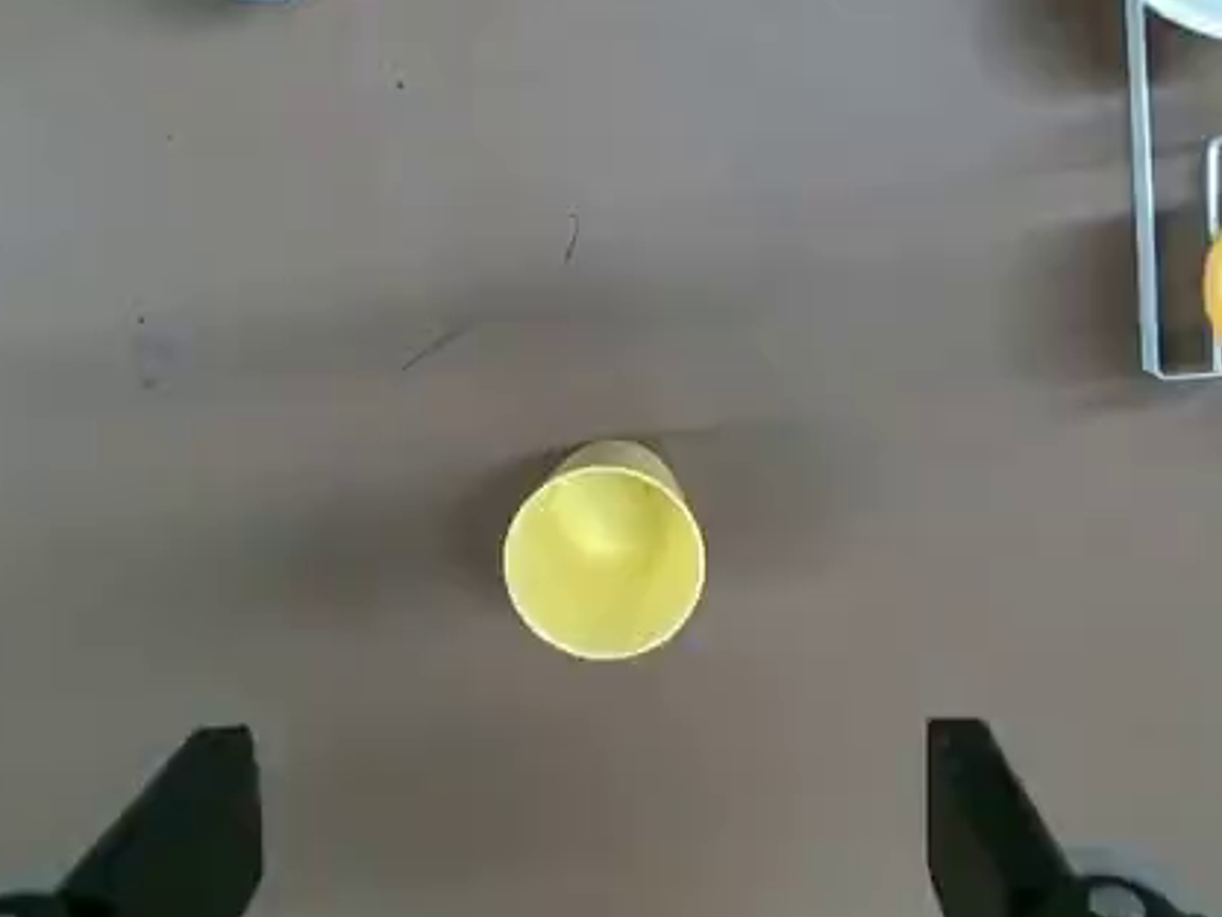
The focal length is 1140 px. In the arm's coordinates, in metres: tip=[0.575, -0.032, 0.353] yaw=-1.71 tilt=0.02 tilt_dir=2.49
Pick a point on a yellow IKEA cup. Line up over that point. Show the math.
Yellow IKEA cup: pixel (600, 554)
Where the gripper would land: (656, 348)
Offset right in the picture ≈ -0.024 m
Offset up in the picture ≈ -0.083 m
Picture right, in the arm's axes = (cos(yaw), sin(yaw)) = (cos(-1.71), sin(-1.71)) = (-0.139, -0.990)
Picture up, in the arm's axes = (-sin(yaw), cos(yaw)) = (0.990, -0.139)
Move = offset right × picture right + offset up × picture up = -0.024 × (-0.139, -0.990) + (-0.083) × (0.990, -0.139) = (-0.079, 0.035) m
Target = tip + move = (0.575, -0.032) + (-0.079, 0.035) = (0.496, 0.003) m
Distance to move = √((-0.079)² + 0.035²) = 0.086 m
Lined up before the move (within 0.02 m)? 0.086 ≥ 0.02, so no
